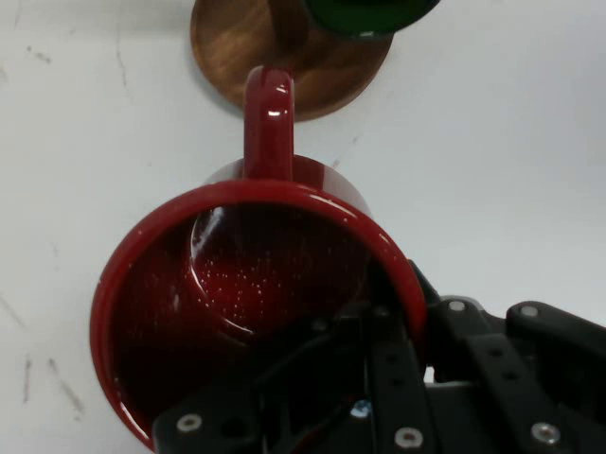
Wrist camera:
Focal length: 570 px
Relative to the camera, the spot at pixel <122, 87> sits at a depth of 41.6 centimetres.
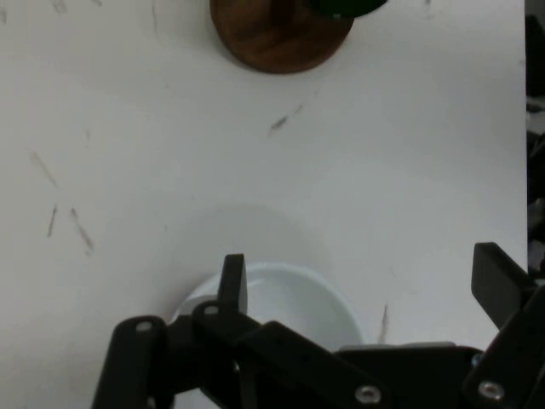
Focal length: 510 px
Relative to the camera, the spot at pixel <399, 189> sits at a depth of 47.5 centimetres.
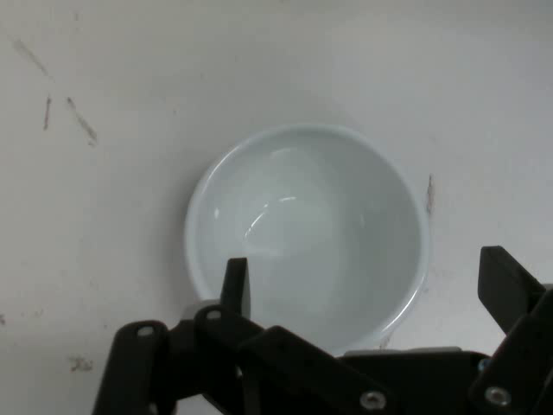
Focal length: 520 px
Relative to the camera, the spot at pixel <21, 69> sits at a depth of 40.3 centimetres.
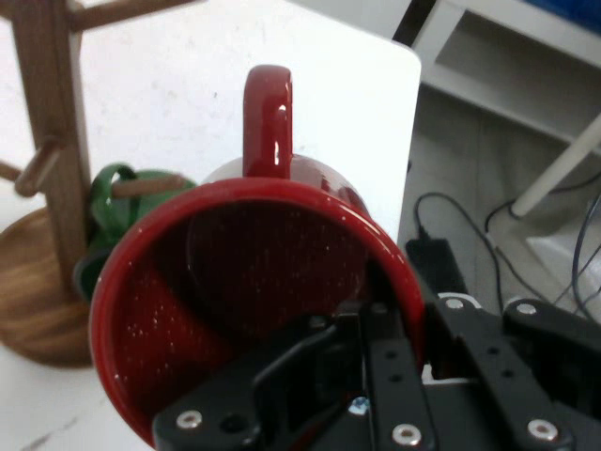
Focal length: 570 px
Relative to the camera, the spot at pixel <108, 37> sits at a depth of 60.2 centimetres.
